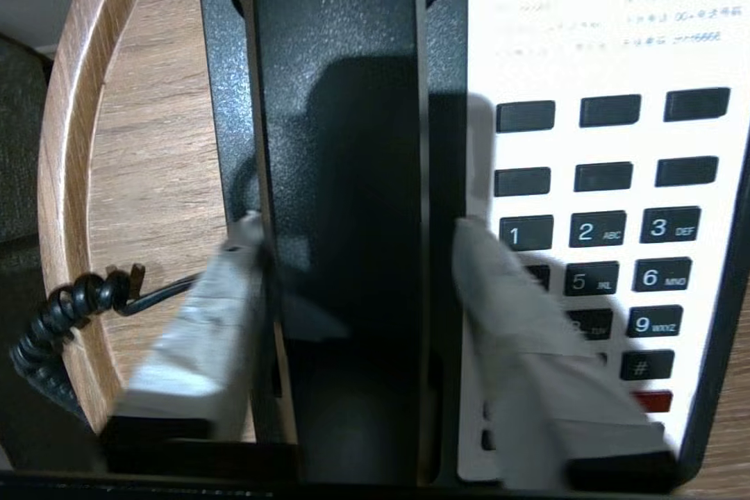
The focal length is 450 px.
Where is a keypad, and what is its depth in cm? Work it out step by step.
Pixel: (662, 273)
Endpoints: (635, 276), (689, 273)
Size in pixels = sqrt((689 - 635)**2 + (276 - 273)**2) = 54 px
True size ~ 1.7 cm
Distance from the camera = focal length * true size / size in pixels = 450 * 1.7 / 54 = 14.2 cm
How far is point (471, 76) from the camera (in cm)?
14.0
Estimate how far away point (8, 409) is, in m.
0.524
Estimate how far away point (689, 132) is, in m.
0.140
